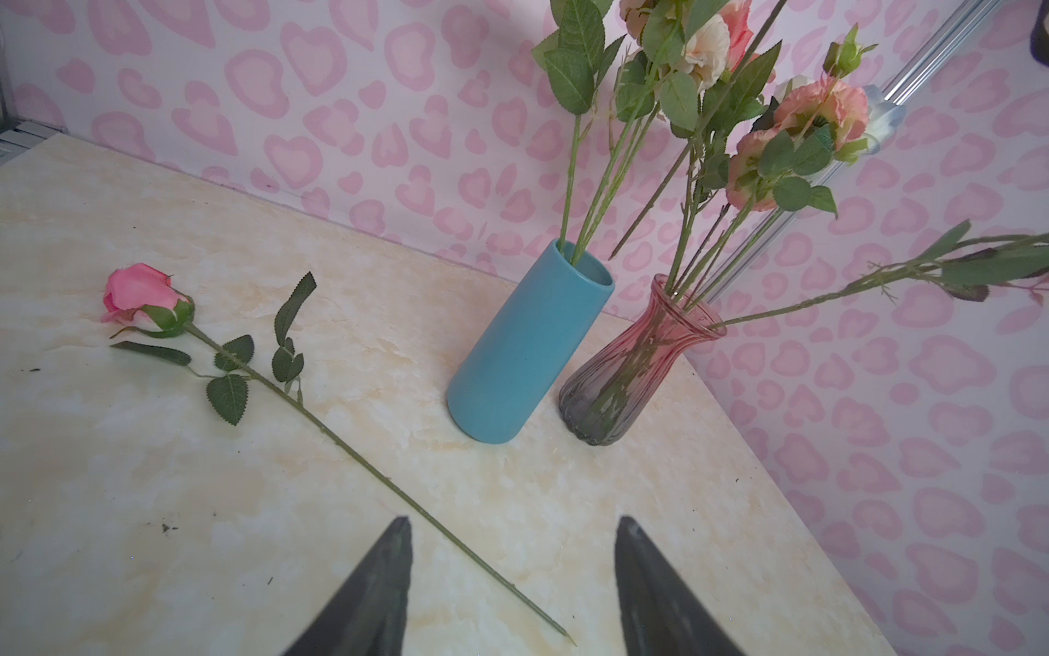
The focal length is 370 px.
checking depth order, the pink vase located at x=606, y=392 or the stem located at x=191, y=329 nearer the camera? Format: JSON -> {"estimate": "stem"}
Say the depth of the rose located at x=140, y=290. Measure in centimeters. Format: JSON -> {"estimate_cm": 29.9}
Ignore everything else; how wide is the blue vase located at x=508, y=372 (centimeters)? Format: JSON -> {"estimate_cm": 8.3}
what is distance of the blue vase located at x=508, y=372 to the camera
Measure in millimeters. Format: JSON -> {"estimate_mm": 360}
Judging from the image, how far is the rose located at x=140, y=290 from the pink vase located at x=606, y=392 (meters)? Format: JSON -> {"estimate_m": 0.468}
